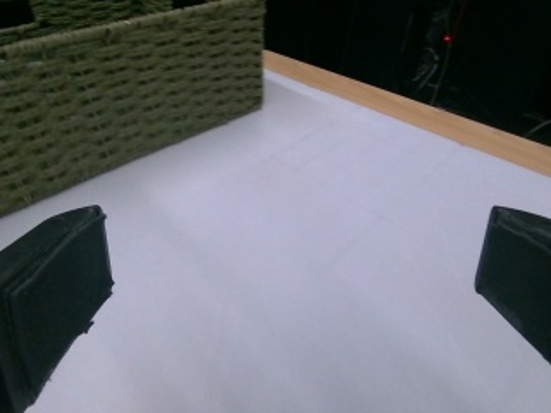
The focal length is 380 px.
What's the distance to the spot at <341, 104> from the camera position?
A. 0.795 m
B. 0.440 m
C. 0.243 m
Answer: B
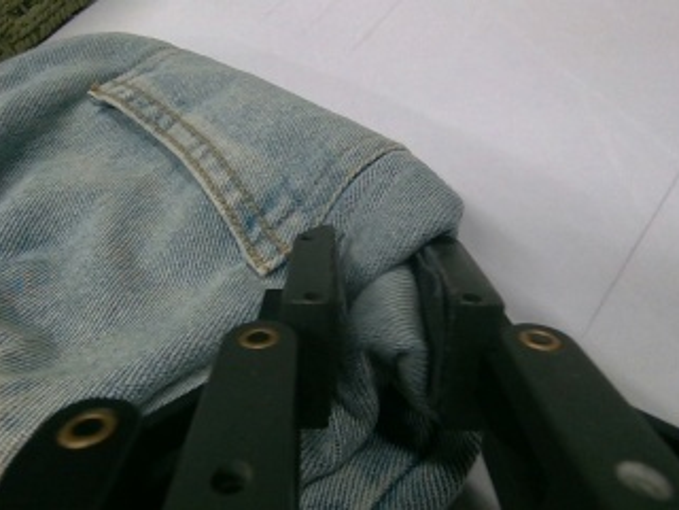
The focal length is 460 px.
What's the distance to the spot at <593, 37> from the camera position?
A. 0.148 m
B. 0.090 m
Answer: A
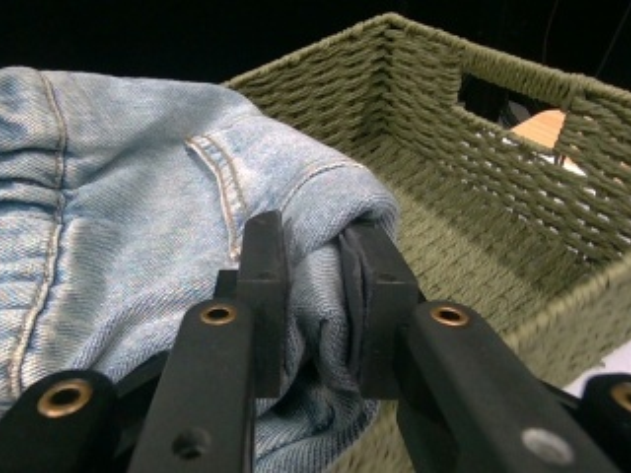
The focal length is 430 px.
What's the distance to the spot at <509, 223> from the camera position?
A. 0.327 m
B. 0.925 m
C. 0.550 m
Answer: A
